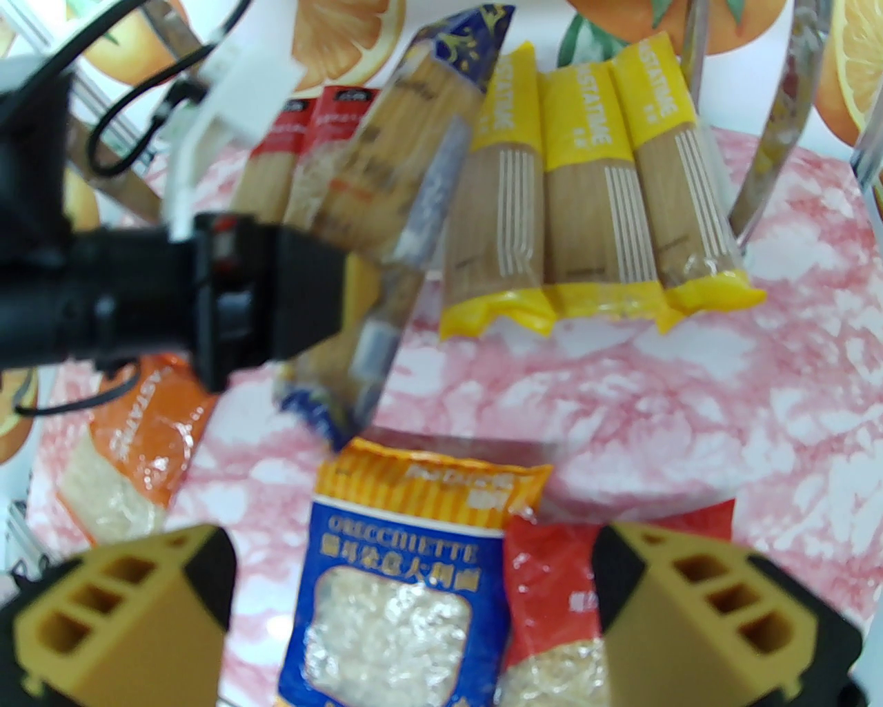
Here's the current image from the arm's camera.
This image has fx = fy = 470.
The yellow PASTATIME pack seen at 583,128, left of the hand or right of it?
right
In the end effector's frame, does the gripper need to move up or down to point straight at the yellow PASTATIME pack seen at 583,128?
up
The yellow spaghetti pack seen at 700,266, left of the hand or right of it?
right
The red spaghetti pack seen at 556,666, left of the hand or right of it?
right
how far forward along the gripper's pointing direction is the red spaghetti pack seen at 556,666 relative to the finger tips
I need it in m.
about 0.044 m
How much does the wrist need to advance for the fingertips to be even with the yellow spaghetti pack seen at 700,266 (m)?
about 0.180 m
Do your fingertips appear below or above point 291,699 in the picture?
above
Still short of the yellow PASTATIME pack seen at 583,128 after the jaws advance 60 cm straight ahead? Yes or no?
no
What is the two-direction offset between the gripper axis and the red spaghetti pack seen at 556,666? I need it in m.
0.090 m right, then 0.209 m down
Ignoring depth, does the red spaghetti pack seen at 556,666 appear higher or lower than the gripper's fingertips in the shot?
lower
